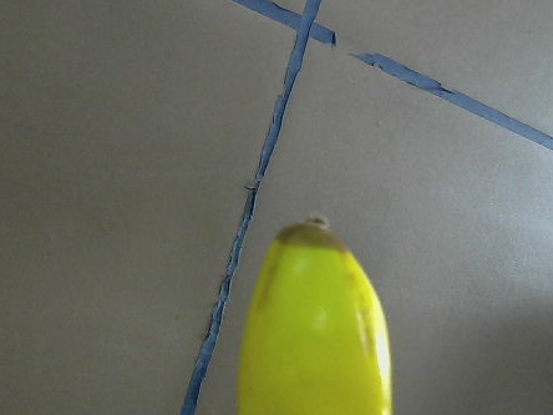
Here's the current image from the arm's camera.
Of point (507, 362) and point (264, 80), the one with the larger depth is point (507, 362).
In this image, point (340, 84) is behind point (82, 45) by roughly 3.2 inches.
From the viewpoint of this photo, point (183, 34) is 13.4 inches away.
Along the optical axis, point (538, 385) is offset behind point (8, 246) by 9.7 inches.
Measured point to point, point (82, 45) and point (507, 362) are 17.7 inches apart.
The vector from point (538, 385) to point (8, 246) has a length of 19.4 inches.
